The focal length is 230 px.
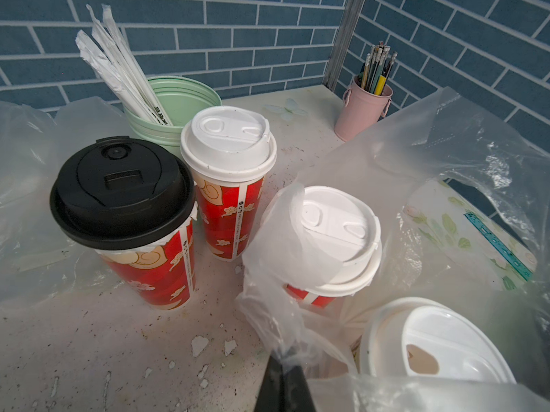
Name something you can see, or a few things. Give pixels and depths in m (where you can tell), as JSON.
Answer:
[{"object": "bagged cups", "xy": [339, 235], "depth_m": 0.143}, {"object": "black-lidded red cup", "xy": [121, 192], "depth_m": 0.150}, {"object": "filled carrier bag", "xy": [496, 160]}, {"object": "white-lidded red cup", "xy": [228, 139], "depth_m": 0.202}]

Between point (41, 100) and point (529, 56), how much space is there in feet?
2.903

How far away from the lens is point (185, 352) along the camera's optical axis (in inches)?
10.04

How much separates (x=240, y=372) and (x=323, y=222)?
0.682ft

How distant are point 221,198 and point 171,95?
0.159 m

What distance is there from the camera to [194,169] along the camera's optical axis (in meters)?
0.208

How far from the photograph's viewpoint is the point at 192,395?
23.3 cm

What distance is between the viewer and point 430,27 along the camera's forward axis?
54.4 cm

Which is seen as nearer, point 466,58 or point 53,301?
point 53,301

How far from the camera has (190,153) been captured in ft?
0.669

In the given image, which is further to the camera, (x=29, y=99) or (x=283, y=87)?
(x=283, y=87)

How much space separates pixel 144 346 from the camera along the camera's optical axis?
0.252 m

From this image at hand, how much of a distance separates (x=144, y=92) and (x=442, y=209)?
0.575 m

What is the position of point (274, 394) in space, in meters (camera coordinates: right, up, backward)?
(0.000, -0.052, -0.065)

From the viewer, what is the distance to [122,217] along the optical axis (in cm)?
14.2

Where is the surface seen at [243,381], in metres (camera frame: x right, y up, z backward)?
(-0.035, -0.182, -0.247)

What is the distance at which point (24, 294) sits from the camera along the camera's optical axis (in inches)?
10.38

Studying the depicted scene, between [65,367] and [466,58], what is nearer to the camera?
[65,367]
